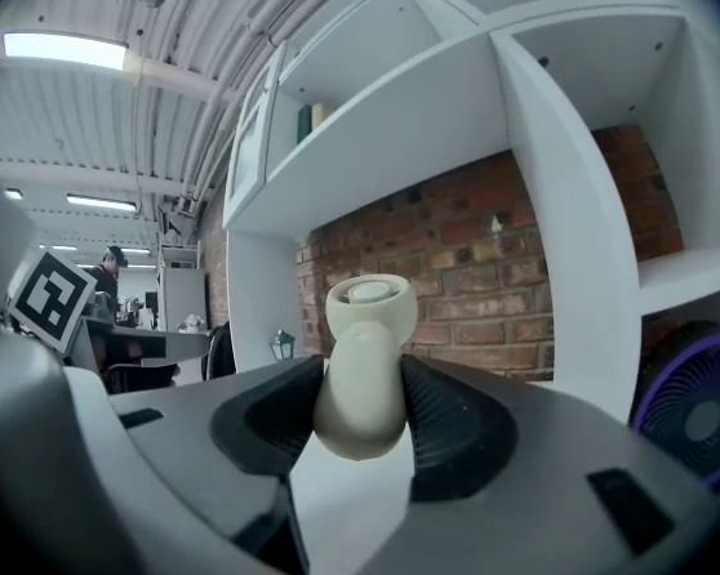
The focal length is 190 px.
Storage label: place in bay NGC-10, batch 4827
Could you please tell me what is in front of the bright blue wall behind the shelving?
The wall is reddish-brown brick, not blue; white shelving stands in front.
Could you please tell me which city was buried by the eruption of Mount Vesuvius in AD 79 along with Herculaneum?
Pompeii was buried by that eruption along with Herculaneum.
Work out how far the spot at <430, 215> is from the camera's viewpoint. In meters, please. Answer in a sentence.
I'd say 0.447 m.
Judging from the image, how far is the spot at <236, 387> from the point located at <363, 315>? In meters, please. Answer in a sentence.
It's about 0.076 m.
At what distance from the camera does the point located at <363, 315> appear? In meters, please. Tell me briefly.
Roughly 0.118 m.
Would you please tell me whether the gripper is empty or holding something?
The gripper is holding a smooth cream-coloured object between its black pads.
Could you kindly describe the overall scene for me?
A gripper holds a cream object in front of a white shelving unit set against a brick wall. A round fan with a purple rim is on the right, and on the left there is a workspace with a person, a black-and-white square marker and ceiling lights.
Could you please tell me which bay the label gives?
Bay NGC-10
